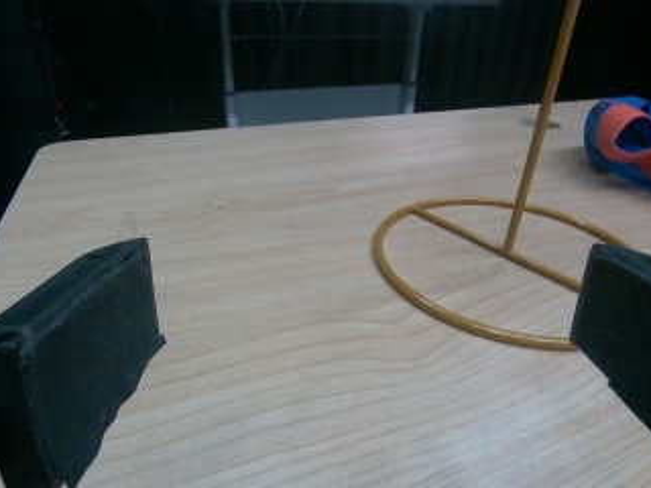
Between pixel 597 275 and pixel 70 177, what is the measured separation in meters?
0.39

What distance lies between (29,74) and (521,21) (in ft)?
7.52

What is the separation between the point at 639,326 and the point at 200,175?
0.34 m

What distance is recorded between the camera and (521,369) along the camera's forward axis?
18.8 centimetres

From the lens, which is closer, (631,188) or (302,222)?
(302,222)

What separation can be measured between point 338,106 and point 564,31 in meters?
1.69

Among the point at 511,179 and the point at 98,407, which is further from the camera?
the point at 511,179

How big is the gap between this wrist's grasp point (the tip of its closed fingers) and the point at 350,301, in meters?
0.12

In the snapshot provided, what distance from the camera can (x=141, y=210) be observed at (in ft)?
1.03

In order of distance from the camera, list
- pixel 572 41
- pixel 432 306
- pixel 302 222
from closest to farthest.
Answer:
1. pixel 432 306
2. pixel 302 222
3. pixel 572 41

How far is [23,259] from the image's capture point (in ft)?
0.83

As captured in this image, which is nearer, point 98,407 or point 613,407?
point 98,407

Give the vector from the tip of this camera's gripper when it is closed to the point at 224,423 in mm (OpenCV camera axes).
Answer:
(-46, 58, 47)

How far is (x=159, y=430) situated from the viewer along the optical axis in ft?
0.52

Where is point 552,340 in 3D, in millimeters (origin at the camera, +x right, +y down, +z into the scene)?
(103, 44, 199)

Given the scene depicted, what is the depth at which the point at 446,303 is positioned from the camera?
225 mm

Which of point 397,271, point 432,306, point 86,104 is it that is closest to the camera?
point 432,306

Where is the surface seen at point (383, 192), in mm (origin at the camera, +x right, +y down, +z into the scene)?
(46, -41, 348)

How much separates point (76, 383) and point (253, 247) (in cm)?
20.9

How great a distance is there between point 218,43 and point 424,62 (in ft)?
3.80

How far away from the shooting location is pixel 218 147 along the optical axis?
0.43m

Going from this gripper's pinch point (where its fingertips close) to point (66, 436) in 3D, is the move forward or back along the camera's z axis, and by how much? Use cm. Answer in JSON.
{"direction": "back", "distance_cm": 5.2}

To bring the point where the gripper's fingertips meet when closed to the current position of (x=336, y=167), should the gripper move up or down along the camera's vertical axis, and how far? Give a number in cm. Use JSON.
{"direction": "up", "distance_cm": 7.5}

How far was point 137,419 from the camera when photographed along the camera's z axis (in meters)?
0.16

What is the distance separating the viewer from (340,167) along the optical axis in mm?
394

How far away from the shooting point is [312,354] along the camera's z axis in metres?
0.19

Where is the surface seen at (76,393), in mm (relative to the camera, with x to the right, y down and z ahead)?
(-37, 22, 64)
